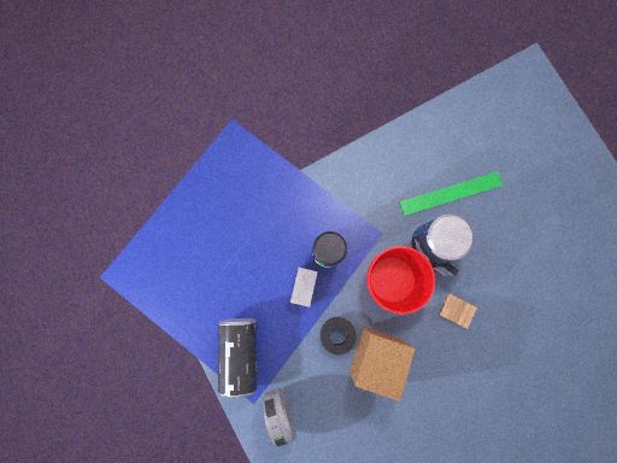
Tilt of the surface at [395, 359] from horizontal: 0 deg
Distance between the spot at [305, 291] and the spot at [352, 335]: 116mm
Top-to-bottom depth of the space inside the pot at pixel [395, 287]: 71mm
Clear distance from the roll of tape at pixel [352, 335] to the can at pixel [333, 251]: 91mm
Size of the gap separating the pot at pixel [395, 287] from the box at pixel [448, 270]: 22mm
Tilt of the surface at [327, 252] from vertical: 90 deg
